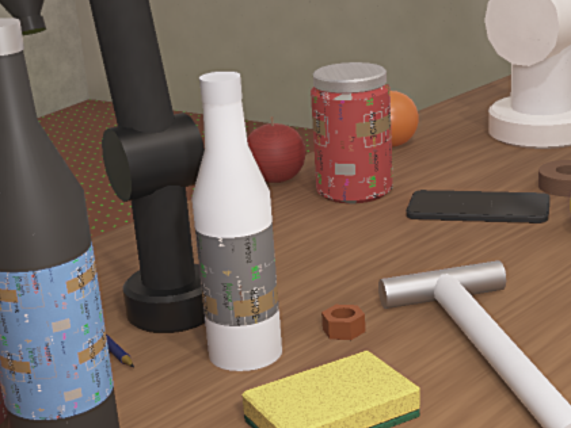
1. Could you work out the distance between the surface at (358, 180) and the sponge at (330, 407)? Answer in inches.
~18 inches.
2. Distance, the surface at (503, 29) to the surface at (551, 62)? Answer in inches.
~3 inches.
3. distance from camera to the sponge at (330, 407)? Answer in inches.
~30 inches.
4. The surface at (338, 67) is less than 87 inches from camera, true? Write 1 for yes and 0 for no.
1
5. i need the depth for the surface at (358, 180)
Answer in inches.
~47 inches.
